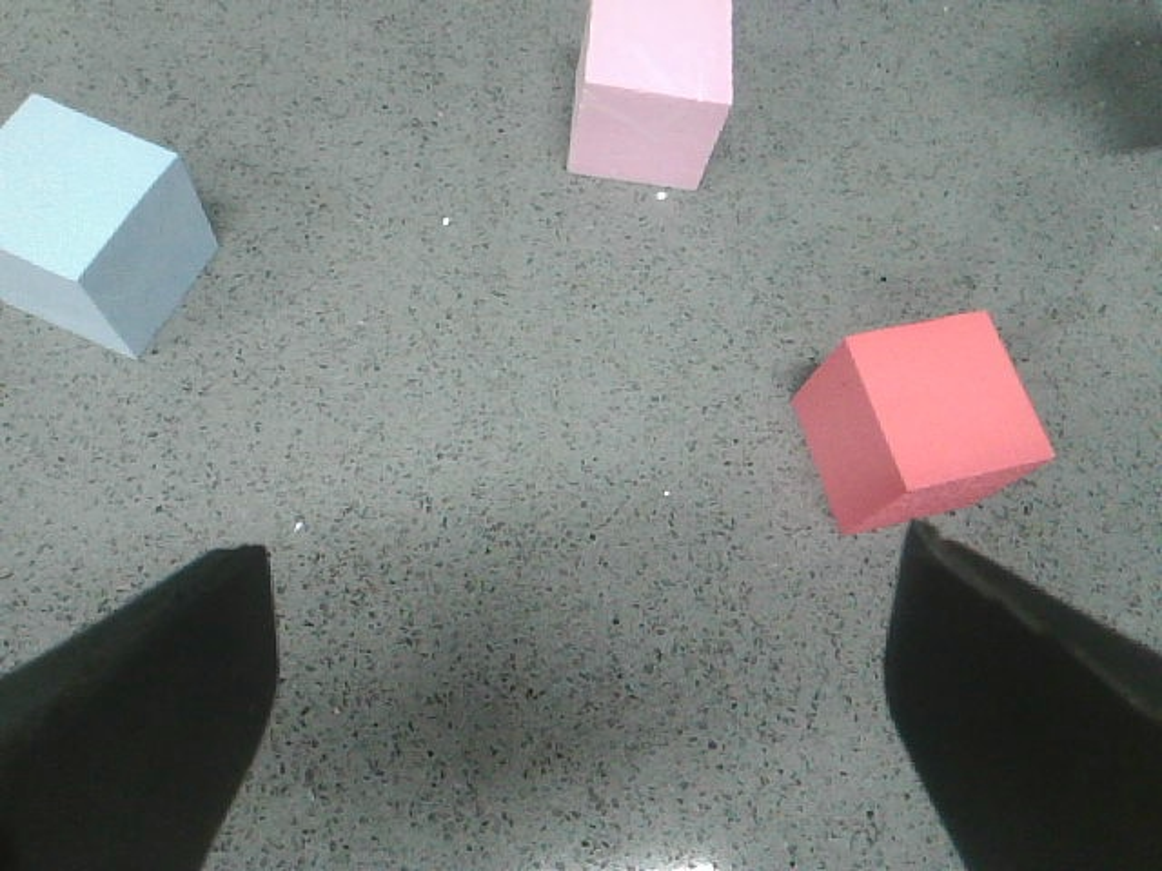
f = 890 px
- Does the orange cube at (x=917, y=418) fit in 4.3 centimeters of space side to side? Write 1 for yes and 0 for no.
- 0
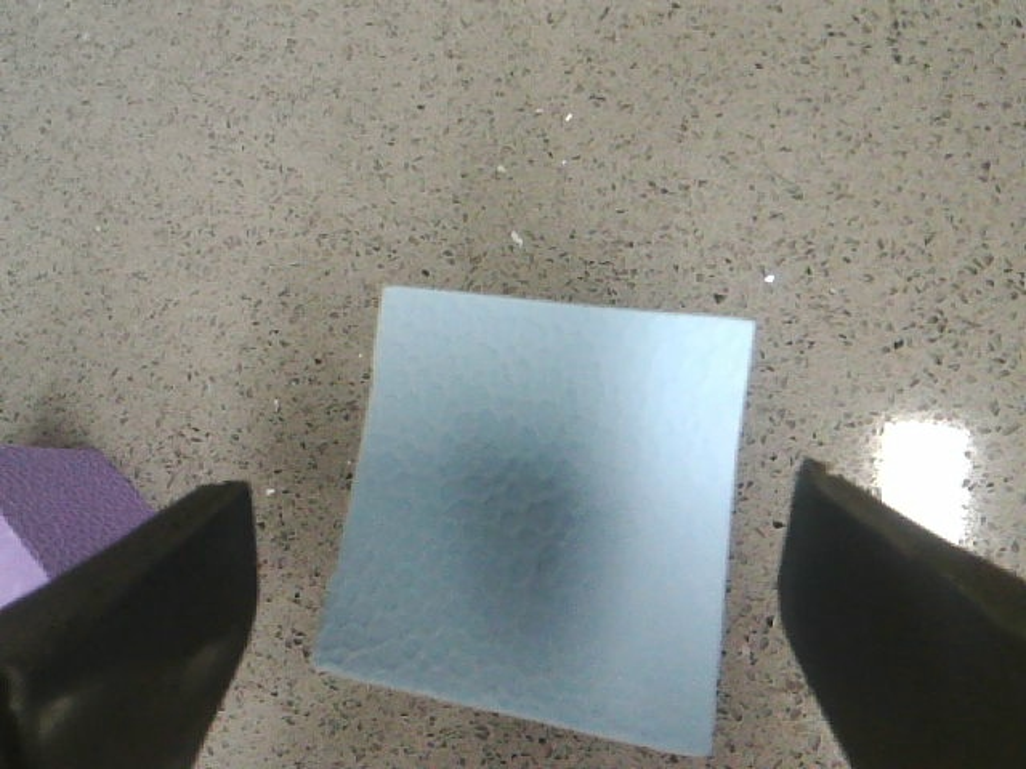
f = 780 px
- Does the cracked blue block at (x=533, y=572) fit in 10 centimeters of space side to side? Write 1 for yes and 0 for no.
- 1
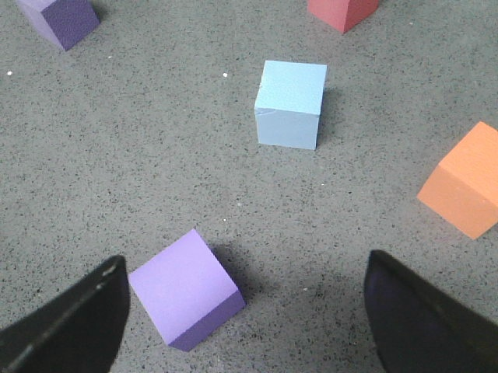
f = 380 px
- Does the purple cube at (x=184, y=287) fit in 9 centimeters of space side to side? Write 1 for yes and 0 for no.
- 1
